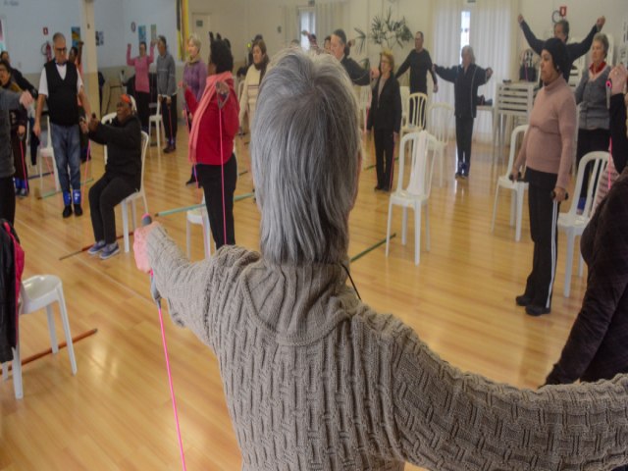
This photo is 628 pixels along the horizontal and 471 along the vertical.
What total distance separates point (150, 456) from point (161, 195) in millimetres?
4359

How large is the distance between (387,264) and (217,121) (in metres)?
1.71

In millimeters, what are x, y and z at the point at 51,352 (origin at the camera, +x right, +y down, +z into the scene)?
(-1502, 671, 3277)

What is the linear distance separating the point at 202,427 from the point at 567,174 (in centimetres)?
225

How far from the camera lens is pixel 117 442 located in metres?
2.55

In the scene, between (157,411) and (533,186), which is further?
(533,186)

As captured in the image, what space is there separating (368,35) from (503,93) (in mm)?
3625

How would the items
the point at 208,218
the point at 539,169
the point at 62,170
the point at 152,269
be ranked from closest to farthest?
the point at 152,269 → the point at 539,169 → the point at 208,218 → the point at 62,170

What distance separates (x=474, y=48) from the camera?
948 cm

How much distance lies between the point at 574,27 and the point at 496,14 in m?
1.30

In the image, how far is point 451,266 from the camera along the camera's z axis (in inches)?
175

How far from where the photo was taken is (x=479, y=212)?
5746mm

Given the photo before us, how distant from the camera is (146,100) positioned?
380 inches

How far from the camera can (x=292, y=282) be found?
86cm

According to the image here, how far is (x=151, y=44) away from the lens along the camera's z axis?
35.4 feet

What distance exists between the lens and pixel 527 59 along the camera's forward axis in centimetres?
859

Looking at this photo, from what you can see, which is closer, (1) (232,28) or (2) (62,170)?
(2) (62,170)

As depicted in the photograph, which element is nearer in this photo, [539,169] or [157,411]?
[157,411]

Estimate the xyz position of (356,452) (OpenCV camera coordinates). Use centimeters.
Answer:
(6, 31, 83)

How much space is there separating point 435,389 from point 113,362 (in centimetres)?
280

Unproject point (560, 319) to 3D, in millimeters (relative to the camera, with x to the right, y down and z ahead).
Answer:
(1538, 523, 3570)

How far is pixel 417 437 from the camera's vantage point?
2.52ft

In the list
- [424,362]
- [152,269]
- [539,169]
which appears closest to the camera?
[424,362]
